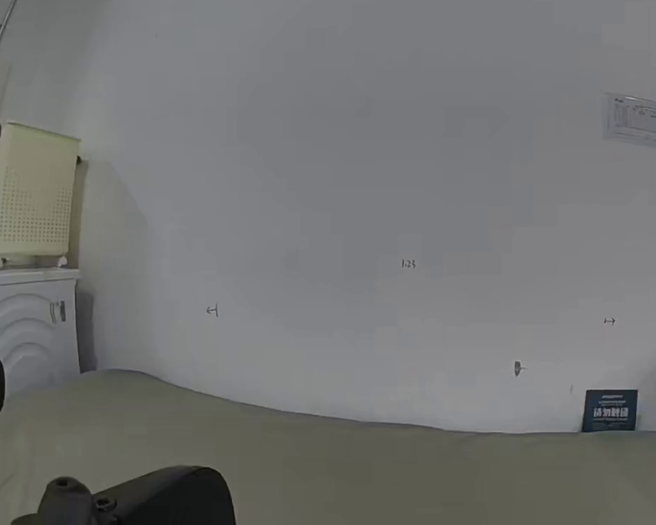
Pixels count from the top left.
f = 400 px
(1) Need depth of pixel 445,71 from the camera.
Options: 306.3 cm | 110.4 cm | 183.8 cm
Solution: 110.4 cm
(2) What's the z-distance of pixel 193,12 from the camera?
Options: 82.9 cm | 138.3 cm | 230.6 cm
Solution: 138.3 cm
(3) Need the farther of pixel 137,112 and pixel 617,70 from the camera.
Options: pixel 617,70 | pixel 137,112
Solution: pixel 137,112
(4) What depth does the camera see pixel 445,67 at?
Options: 41.3 cm | 110.4 cm | 67.5 cm
Solution: 110.4 cm
(5) Depth reading at pixel 435,95?
Options: 63.3 cm | 20.5 cm | 111.2 cm | 36.0 cm
Solution: 111.2 cm
(6) Camera-to-pixel 427,257 range?
Options: 111.6 cm | 239.9 cm | 51.9 cm
Solution: 111.6 cm
(7) Please compute the straight-line distance between pixel 445,71 and pixel 137,112.
Options: 163.1 cm | 115.1 cm | 81.3 cm
Solution: 115.1 cm
